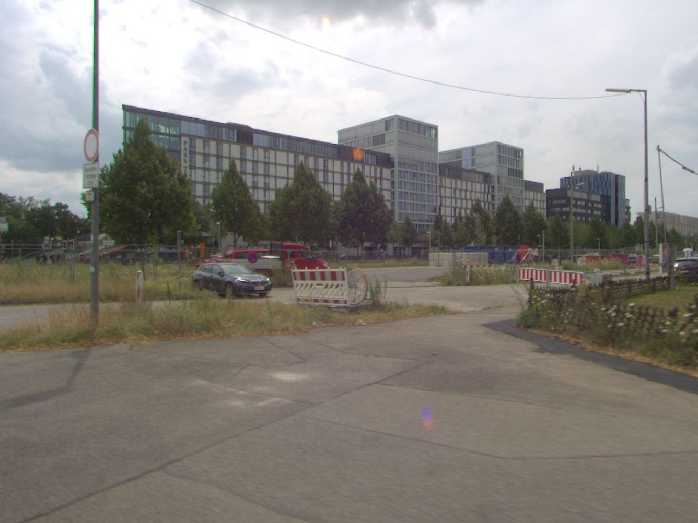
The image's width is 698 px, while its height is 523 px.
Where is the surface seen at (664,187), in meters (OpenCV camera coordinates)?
(12.94, -2.90, 20.11)

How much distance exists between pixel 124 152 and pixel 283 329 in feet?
167

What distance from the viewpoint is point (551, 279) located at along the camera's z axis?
25.8 meters

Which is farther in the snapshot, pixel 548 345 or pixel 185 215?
pixel 185 215

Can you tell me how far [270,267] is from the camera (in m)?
30.6

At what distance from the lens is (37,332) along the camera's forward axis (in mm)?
9615

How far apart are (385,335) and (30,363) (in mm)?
5493

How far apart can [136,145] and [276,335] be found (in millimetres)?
50281

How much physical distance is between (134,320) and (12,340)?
1.91 metres

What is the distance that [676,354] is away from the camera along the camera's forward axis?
6363mm

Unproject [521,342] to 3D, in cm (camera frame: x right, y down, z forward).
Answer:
(295, 134, 861)

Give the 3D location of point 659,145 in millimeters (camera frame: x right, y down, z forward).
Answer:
(12834, -4603, 20240)

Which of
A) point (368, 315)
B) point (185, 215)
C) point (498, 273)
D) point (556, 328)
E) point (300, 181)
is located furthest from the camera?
point (300, 181)

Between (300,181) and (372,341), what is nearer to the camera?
(372,341)

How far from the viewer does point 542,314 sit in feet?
32.0

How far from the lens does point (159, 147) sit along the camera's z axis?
53.6 m

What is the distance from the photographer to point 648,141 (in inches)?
676

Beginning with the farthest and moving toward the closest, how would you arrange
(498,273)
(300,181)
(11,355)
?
(300,181), (498,273), (11,355)

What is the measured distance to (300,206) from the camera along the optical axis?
64.2 m

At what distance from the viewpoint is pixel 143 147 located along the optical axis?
5290cm

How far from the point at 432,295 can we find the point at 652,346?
48.1 feet

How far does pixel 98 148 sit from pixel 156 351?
413cm

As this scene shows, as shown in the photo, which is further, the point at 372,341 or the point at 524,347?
the point at 372,341
